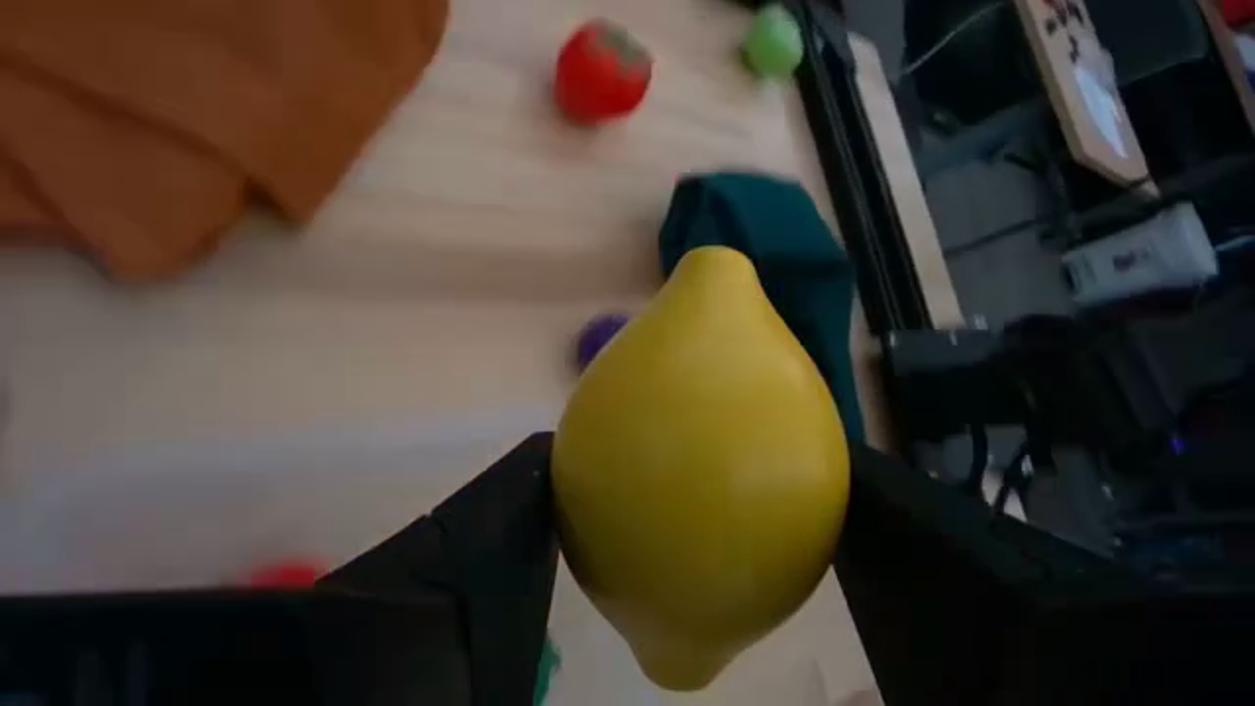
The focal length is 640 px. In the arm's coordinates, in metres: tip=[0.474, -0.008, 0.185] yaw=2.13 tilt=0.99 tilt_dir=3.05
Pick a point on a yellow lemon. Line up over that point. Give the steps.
Yellow lemon: pixel (701, 461)
Spot straight below the gripper: (689, 470)
Offset right in the picture ≈ -0.022 m
Offset up in the picture ≈ -0.005 m
Picture right, in the arm's axes = (cos(yaw), sin(yaw)) = (cos(2.13), sin(2.13)) = (-0.531, 0.848)
Picture up, in the arm's axes = (-sin(yaw), cos(yaw)) = (-0.848, -0.531)
Move = offset right × picture right + offset up × picture up = -0.022 × (-0.531, 0.848) + (-0.005) × (-0.848, -0.531) = (0.016, -0.016) m
New position = tip + move = (0.474, -0.008) + (0.016, -0.016) = (0.490, -0.024) m
Length of the move = √(0.016² + (-0.016)²) = 0.023 m
Already lined up (within 0.02 m)? 0.023 ≥ 0.02, so no
